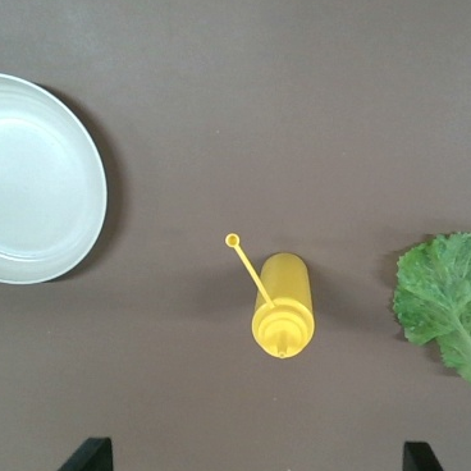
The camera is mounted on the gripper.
Question: Would pulling the green lettuce leaf to the left bring it closer to the centre of the photo?
Answer: Yes

Question: Which side of the yellow squeeze bottle @ (284,318) is the inner side, facing the green lettuce leaf, in the image, left or right?
Answer: Right

